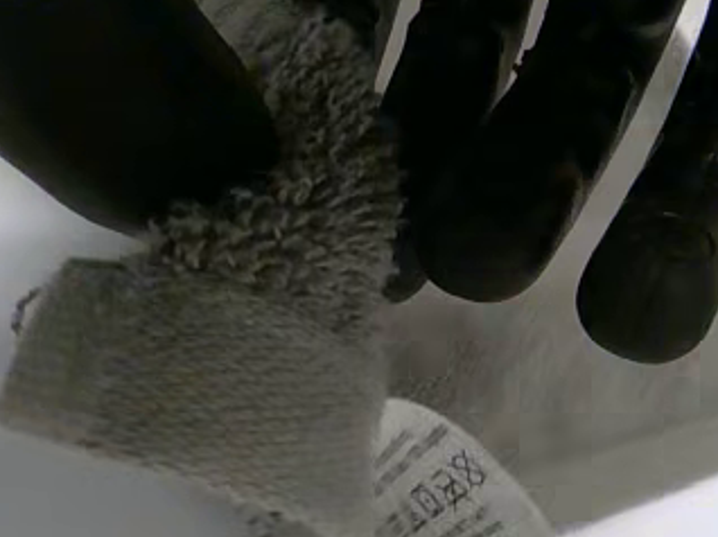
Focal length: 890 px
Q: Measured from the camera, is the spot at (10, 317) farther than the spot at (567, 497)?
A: No
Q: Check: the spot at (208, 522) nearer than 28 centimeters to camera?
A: Yes
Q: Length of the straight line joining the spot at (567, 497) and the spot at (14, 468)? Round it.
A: I'd say 15 centimeters.
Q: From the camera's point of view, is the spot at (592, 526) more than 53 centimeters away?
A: No
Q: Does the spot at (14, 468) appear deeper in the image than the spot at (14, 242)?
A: No
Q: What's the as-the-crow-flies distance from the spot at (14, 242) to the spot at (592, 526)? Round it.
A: 16 centimeters or so.
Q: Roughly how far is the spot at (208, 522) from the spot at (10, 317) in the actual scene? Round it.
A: Approximately 5 centimeters.
